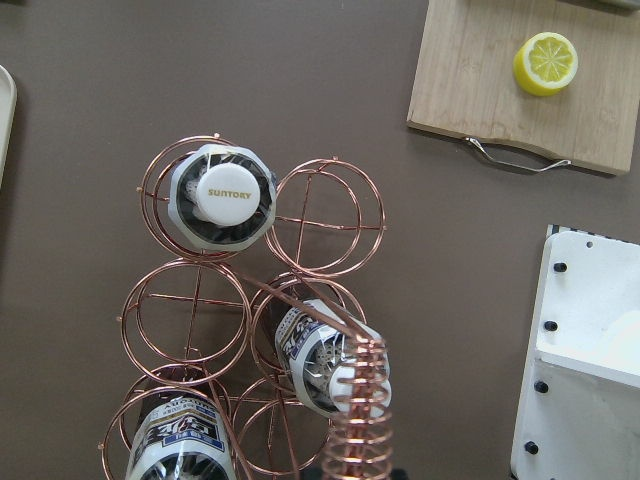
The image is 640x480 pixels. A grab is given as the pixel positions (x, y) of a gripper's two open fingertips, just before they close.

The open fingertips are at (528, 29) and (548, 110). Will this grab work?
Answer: Yes

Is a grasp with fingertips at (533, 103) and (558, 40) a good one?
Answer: Yes

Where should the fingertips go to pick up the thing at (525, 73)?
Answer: [[514, 39], [565, 98]]

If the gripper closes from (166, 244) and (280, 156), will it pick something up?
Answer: Yes

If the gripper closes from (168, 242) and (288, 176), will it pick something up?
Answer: Yes

